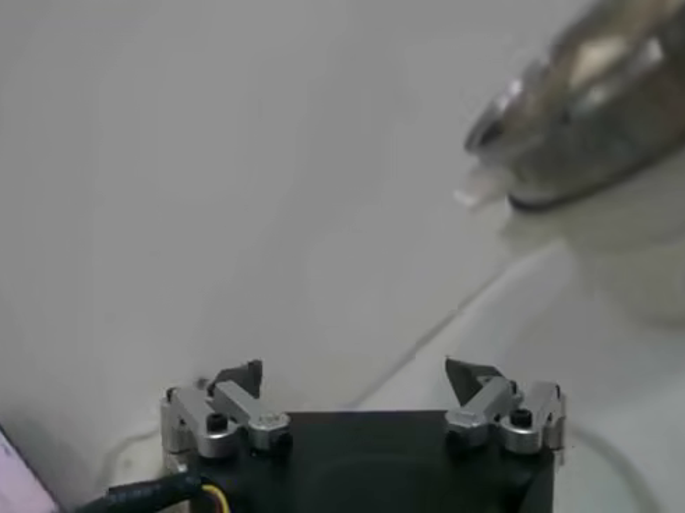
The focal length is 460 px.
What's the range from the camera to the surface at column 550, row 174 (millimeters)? 343 millimeters
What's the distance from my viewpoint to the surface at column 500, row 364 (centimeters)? 55.4 centimeters
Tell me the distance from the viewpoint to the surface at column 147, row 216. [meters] 0.709 meters
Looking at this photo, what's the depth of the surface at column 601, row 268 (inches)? 14.9 inches
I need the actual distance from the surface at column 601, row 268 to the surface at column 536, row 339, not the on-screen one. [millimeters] 177 millimeters
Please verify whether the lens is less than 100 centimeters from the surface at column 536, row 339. yes
